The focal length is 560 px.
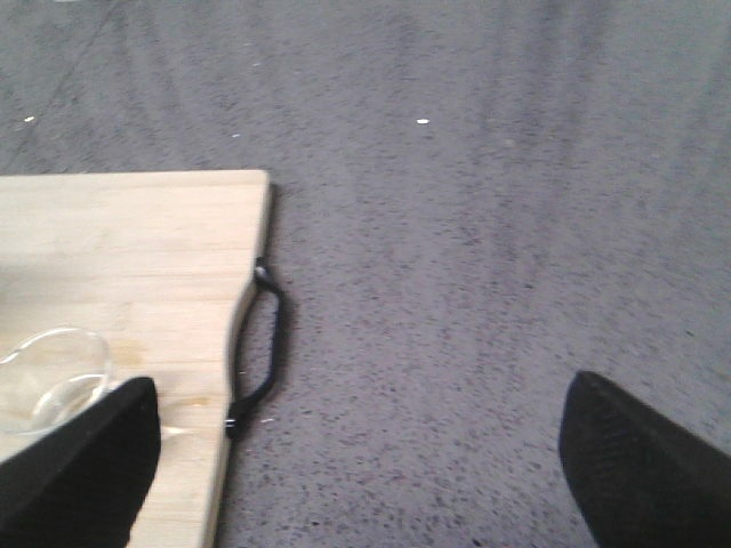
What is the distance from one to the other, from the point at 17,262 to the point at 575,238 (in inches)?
13.83

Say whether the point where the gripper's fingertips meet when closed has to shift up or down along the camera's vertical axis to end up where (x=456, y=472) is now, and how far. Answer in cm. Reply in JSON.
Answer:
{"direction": "down", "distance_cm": 6.8}

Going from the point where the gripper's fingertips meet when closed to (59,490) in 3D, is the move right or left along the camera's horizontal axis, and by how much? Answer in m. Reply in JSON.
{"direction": "left", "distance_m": 0.045}

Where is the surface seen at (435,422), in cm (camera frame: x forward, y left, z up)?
(28.3, -3.3, -8.1)

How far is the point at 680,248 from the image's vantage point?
0.35 metres

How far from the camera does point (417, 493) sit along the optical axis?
26.1 cm

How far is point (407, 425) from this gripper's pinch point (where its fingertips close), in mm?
174

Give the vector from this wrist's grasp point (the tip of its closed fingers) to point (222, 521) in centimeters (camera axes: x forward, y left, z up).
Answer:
(14.0, 6.8, -8.6)

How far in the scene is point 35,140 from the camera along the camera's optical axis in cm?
45.9

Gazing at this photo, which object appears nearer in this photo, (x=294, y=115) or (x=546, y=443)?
(x=546, y=443)

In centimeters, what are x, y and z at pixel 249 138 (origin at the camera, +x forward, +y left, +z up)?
(45.0, 9.7, 9.9)

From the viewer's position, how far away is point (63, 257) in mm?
350

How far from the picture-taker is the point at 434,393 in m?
0.29

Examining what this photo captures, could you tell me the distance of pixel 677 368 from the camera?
0.980ft

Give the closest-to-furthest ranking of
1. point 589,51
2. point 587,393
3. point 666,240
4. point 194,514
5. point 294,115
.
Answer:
1. point 587,393
2. point 194,514
3. point 666,240
4. point 294,115
5. point 589,51

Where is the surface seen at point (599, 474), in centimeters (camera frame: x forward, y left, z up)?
(10.5, -4.2, -3.9)

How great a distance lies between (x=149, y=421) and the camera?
0.11m

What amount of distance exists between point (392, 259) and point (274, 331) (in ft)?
0.29

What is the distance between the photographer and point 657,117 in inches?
17.56

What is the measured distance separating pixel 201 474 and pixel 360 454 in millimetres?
74

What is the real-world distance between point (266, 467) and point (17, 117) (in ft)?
1.30

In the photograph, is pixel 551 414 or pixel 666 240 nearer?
pixel 551 414

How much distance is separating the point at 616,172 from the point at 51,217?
0.39 m

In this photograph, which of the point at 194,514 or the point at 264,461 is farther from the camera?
the point at 264,461

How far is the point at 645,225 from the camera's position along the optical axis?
0.37 m

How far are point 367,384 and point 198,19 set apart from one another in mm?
464

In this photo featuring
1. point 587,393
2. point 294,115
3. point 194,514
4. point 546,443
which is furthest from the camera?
point 294,115
